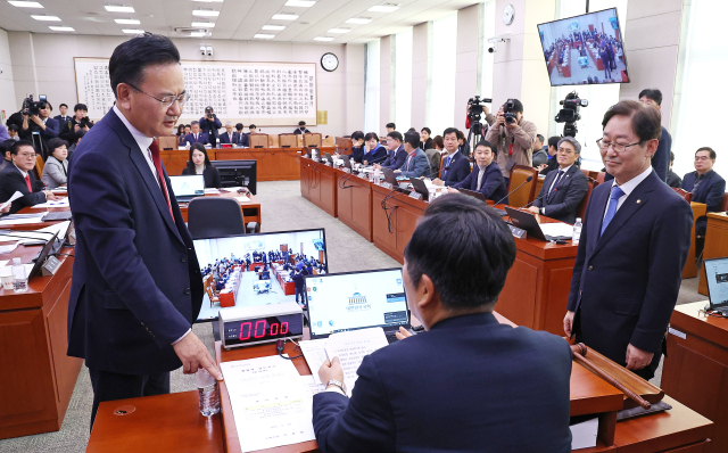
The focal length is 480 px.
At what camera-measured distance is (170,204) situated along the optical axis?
141cm

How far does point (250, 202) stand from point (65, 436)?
260cm

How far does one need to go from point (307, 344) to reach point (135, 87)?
0.92 m

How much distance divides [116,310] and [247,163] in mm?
4347

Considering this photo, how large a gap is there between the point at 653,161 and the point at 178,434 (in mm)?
3778

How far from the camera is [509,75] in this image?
7.57 metres

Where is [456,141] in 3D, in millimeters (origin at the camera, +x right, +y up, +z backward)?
(1062, 970, -5543)

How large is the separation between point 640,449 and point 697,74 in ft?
18.1

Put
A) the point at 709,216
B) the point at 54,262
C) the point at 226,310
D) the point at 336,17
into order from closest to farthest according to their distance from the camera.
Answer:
the point at 226,310
the point at 54,262
the point at 709,216
the point at 336,17

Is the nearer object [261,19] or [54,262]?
[54,262]

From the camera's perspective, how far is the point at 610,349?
1.83 meters

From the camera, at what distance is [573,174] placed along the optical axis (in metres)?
3.80

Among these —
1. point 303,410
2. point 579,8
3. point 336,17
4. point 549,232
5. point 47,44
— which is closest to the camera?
point 303,410

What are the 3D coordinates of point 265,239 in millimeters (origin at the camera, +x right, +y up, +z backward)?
(-395, -53, -1945)

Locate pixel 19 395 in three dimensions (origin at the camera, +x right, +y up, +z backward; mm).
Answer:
(-1597, -784, -2246)

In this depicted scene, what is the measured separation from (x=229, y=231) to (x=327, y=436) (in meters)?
2.68

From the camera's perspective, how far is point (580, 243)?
6.82 ft

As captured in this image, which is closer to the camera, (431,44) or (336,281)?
(336,281)

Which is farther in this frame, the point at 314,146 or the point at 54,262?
the point at 314,146

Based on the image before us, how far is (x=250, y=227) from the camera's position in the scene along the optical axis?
412 cm

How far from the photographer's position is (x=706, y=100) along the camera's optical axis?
17.6 ft

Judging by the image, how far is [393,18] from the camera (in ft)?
32.0

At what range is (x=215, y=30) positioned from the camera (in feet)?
36.4
